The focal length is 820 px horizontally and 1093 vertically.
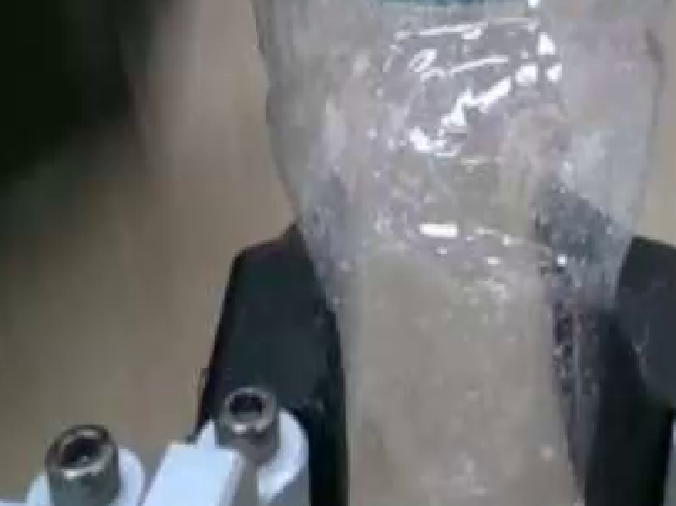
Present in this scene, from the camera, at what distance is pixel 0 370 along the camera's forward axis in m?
0.391

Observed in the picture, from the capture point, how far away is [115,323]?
411 mm

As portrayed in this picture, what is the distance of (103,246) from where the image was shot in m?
0.432

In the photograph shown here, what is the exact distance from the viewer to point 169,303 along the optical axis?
42.0 cm

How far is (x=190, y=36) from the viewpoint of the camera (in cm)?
51.3

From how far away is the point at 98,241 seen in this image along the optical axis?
433mm

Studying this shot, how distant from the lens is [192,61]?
0.503 m

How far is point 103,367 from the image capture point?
1.306 feet

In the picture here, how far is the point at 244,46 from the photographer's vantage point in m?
0.514
